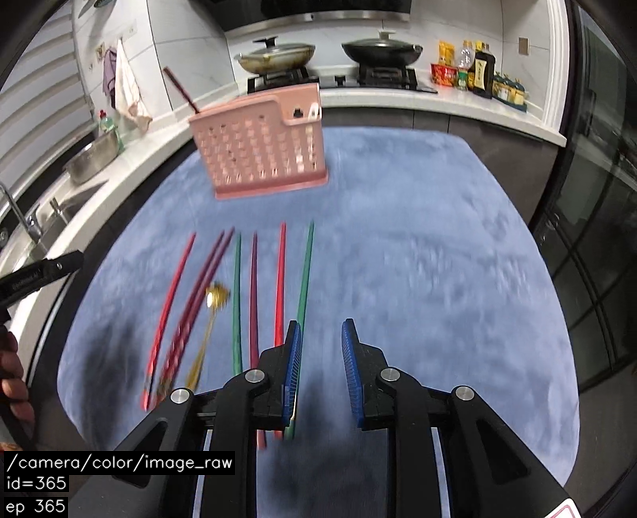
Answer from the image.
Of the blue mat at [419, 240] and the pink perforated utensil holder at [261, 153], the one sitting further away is the pink perforated utensil holder.
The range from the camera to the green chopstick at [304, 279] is 25cm.
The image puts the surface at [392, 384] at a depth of 7cm.
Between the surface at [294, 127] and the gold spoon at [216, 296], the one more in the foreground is the gold spoon at [216, 296].
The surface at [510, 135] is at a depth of 56cm.
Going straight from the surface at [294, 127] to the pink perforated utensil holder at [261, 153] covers 6cm.
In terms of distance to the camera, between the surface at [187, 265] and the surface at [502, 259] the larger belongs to the surface at [187, 265].
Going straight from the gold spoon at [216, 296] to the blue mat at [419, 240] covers 23cm.
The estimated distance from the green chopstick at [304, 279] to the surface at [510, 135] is 87cm.
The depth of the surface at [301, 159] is 32cm.
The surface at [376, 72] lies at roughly 72cm from the camera.
